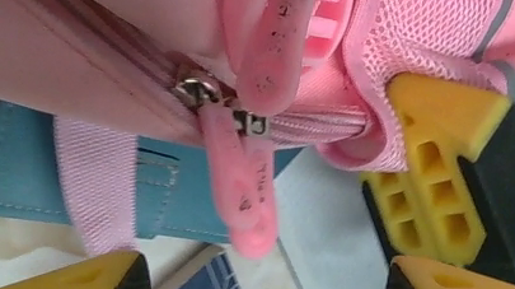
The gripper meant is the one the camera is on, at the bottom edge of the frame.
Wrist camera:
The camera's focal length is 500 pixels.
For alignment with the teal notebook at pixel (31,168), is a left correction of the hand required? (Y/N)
Y

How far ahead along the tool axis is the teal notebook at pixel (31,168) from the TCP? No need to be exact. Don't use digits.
five centimetres

